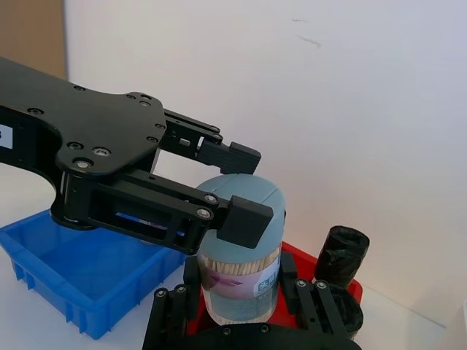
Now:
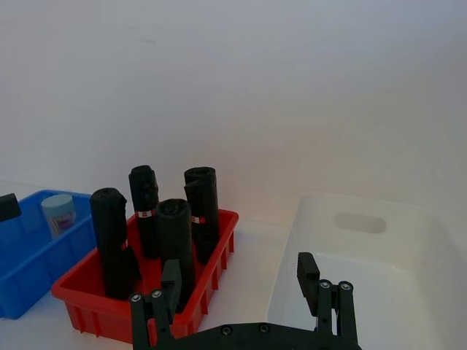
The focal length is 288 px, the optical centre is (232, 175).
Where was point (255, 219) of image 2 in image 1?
[358, 280]
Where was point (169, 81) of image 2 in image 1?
[319, 95]
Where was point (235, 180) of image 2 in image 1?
hidden
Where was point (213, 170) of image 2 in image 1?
[366, 238]
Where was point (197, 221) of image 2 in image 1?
hidden
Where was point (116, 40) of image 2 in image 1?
[270, 29]
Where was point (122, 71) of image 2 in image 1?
[263, 67]
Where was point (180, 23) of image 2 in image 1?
[365, 31]
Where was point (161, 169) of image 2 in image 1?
hidden
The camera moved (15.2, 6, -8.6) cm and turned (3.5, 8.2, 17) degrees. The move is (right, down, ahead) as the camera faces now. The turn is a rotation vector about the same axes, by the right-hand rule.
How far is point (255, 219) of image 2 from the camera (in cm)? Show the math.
Same point in image 1: (358, 280)
Lens distortion: small
Corrected for the turn = (358, 280) rotated by (-3.5, -8.2, -17) degrees = (340, 259)
Disparity in x = 340 - 255 = 85 px
Pixels from centre = 340 - 232 = 108 px
Depth = (focal length * move right - pixels from centre * move ahead) / disparity = (288 * 15.2 - 108 * (-8.6)) / 85 = (4377.6 - (-928.8)) / 85 = 5306.4 / 85 = 62.4 cm
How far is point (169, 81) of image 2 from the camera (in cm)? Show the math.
Same point in image 1: (319, 95)
Lens distortion: small
Corrected for the turn = (319, 95) rotated by (-3.5, -8.2, -17) degrees = (252, 100)
Disparity in x = 252 - 169 = 83 px
Pixels from centre = 252 - 232 = 20 px
Depth = (focal length * move right - pixels from centre * move ahead) / disparity = (288 * 15.2 - 20 * (-8.6)) / 83 = (4377.6 - (-172)) / 83 = 4549.6 / 83 = 54.8 cm
